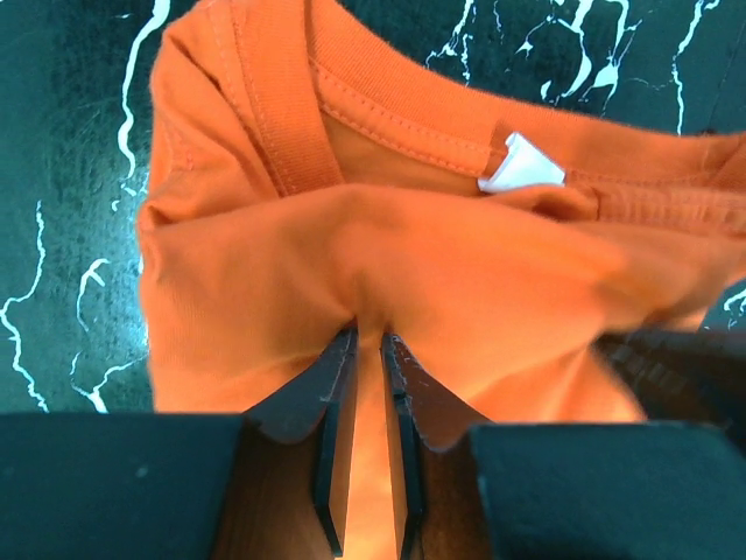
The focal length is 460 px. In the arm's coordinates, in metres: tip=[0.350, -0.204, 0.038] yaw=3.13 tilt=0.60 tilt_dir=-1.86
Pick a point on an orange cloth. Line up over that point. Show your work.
Orange cloth: at (315, 203)
Going straight down, the gripper lands at: (368, 343)
Error right in the image ≈ -0.016 m
Error up in the image ≈ 0.046 m
Image right, in the arm's axes = (cos(yaw), sin(yaw)) = (cos(3.13), sin(3.13)) = (-1.000, 0.012)
Image up, in the arm's axes = (-sin(yaw), cos(yaw)) = (-0.012, -1.000)
Move = error right × image right + error up × image up = -0.016 × (-1.000, 0.012) + 0.046 × (-0.012, -1.000) = (0.015, -0.046) m
New position = tip + move = (0.350, -0.204) + (0.015, -0.046) = (0.365, -0.250) m
Length of the move = √(0.015² + (-0.046)²) = 0.048 m
Lined up before the move (within 0.02 m)? 0.048 ≥ 0.02, so no
